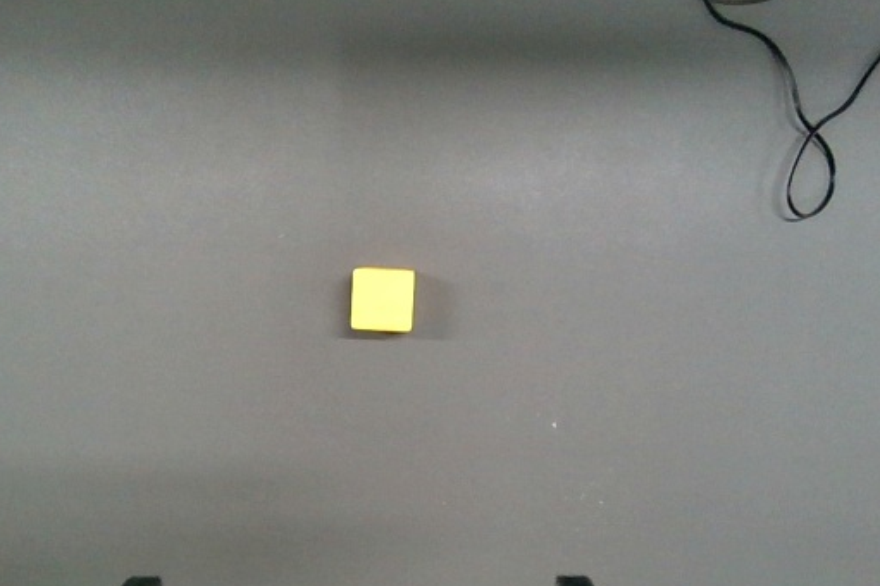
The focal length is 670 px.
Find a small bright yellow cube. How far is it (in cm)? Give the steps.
Pixel: (383, 292)
Edges: (352, 299), (414, 299)
Span in the image = 414 - 352 = 62 px
Physical span ≈ 5.1 cm
Depth = focal length × physical span / span in the image = 670 × 5.1 / 62 = 55.1 cm
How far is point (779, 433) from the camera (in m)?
0.604
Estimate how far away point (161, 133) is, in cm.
58.6
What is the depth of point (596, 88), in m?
0.566
